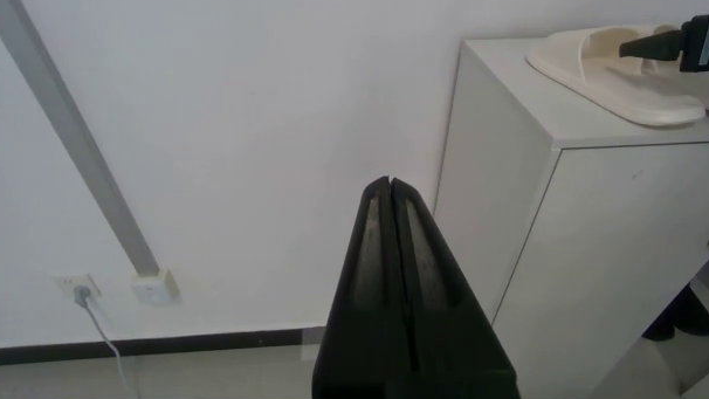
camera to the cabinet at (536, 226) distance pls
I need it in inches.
14
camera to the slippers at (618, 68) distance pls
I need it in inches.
15
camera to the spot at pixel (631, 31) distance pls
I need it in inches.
15
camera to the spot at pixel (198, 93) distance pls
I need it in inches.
21
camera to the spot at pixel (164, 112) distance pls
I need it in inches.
21
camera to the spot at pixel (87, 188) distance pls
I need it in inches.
23
